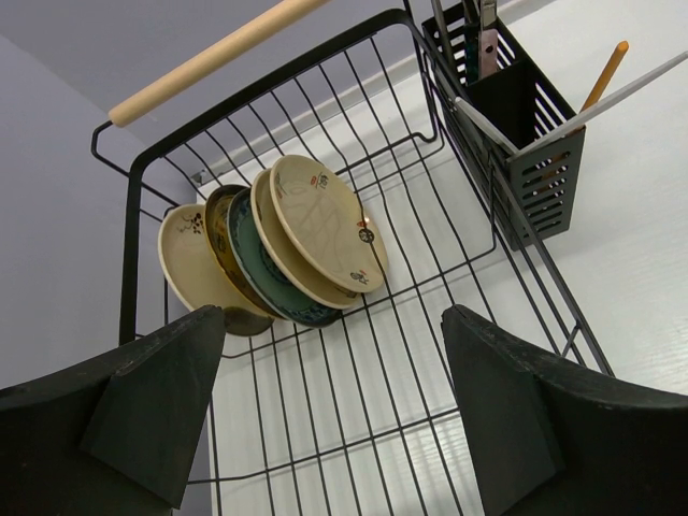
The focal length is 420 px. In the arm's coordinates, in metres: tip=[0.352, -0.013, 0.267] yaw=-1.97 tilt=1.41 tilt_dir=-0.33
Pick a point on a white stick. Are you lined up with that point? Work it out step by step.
White stick: at (610, 101)
Going straight down, the gripper lands at: (468, 415)
Gap right in the picture ≈ 0.124 m
Gap up in the picture ≈ 0.114 m
Picture right, in the arm's axes = (cos(yaw), sin(yaw)) = (cos(-1.97), sin(-1.97)) = (-0.389, -0.921)
Picture up, in the arm's axes = (-sin(yaw), cos(yaw)) = (0.921, -0.389)
Move = gap right × picture right + gap up × picture up = 0.124 × (-0.389, -0.921) + 0.114 × (0.921, -0.389) = (0.057, -0.159) m
New position = tip + move = (0.352, -0.013) + (0.057, -0.159) = (0.409, -0.172) m
Distance to move = √(0.057² + (-0.159)²) = 0.169 m
Lined up (within 0.02 m)? 0.169 ≥ 0.02, so no
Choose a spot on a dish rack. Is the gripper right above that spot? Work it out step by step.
Dish rack: at (335, 419)
Going straight down, the gripper lands at: (468, 415)
Gap right in the picture ≈ -0.122 m
Gap up in the picture ≈ 0.005 m
Picture right, in the arm's axes = (cos(yaw), sin(yaw)) = (cos(-1.97), sin(-1.97)) = (-0.389, -0.921)
Picture up, in the arm's axes = (-sin(yaw), cos(yaw)) = (0.921, -0.389)
Move = gap right × picture right + gap up × picture up = -0.122 × (-0.389, -0.921) + 0.005 × (0.921, -0.389) = (0.052, 0.110) m
New position = tip + move = (0.352, -0.013) + (0.052, 0.110) = (0.404, 0.097) m
Distance to move = √(0.052² + 0.110²) = 0.122 m
Lined up (within 0.02 m)? 0.122 ≥ 0.02, so no
